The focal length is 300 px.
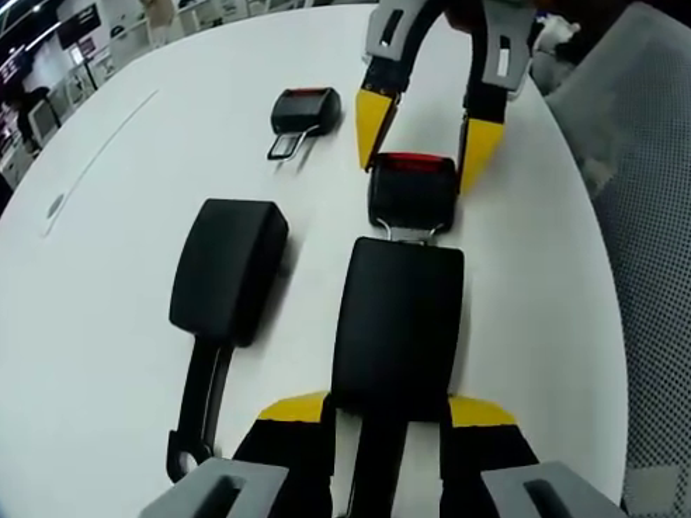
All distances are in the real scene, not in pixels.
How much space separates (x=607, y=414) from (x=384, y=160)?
0.684 feet

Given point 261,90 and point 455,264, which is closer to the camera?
point 455,264

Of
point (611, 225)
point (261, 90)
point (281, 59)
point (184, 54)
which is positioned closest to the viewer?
point (611, 225)

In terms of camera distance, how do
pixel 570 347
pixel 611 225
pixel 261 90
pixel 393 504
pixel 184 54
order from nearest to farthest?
pixel 393 504
pixel 570 347
pixel 611 225
pixel 261 90
pixel 184 54

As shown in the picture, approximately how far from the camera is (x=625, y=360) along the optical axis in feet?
0.380

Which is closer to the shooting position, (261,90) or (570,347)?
(570,347)

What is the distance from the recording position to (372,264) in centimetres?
13.1

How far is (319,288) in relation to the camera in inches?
6.50

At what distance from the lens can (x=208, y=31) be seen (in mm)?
545

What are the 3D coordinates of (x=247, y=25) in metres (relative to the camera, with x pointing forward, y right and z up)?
(0.494, -0.241, 0.519)

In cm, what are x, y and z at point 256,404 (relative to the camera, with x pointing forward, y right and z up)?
(13.6, -4.8, -7.5)

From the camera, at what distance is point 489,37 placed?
12.5cm

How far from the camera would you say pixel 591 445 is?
9.7cm

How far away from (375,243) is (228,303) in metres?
0.077

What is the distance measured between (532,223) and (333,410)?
168 millimetres

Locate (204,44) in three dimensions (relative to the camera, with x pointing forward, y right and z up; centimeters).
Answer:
(46.8, -32.5, 45.7)

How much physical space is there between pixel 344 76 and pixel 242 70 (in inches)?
6.35

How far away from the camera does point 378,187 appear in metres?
0.166

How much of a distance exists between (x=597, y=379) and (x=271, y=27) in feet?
2.291

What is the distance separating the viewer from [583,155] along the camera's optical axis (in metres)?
0.199

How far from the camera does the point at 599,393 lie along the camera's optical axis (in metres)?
0.111

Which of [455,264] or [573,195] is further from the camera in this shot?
[573,195]

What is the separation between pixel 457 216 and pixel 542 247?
62 millimetres
